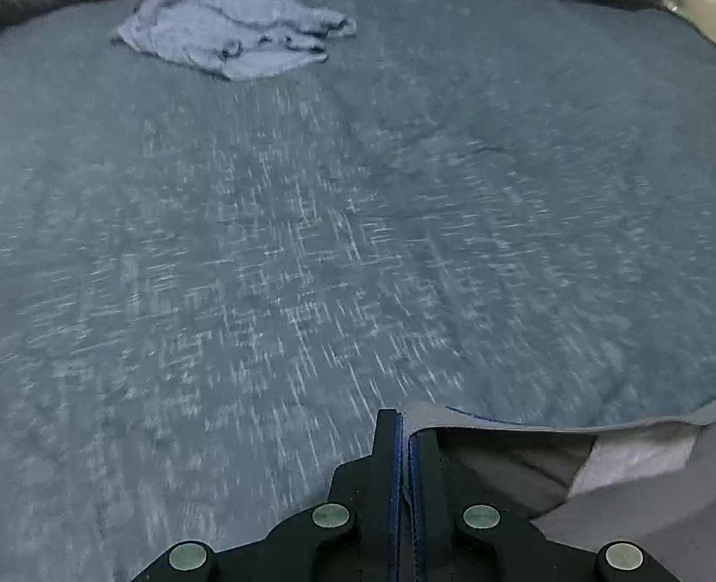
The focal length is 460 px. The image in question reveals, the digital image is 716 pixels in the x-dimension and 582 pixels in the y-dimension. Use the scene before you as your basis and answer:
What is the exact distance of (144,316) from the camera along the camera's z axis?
0.235 metres

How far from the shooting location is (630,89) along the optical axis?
19.08 inches

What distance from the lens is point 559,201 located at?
1.083 ft

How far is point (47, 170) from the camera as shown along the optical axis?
30.0 cm

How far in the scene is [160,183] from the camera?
0.980 ft

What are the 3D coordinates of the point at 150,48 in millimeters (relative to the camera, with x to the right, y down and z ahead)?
(-231, -262, 413)

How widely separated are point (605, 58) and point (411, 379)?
58.5 centimetres

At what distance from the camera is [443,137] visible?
1.188 ft

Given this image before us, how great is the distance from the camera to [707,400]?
0.227 m

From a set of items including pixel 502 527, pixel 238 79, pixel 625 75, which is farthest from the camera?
pixel 625 75

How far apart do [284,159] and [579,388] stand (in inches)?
9.92

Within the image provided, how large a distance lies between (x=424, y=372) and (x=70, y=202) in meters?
0.268

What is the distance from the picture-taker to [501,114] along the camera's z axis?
1.303 ft

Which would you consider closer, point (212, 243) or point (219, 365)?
point (219, 365)

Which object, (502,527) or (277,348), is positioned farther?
(277,348)

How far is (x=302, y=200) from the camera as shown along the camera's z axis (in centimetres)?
30.0

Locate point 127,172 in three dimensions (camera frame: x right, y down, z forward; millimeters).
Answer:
(-172, -88, 303)

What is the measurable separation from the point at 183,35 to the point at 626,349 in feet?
1.714

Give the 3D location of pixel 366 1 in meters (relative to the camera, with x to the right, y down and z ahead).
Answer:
(0.002, -0.396, 0.542)

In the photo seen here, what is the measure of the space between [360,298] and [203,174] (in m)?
0.150

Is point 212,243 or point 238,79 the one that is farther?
point 238,79

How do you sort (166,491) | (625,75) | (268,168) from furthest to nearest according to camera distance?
(625,75) → (268,168) → (166,491)

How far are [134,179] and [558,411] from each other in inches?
12.45
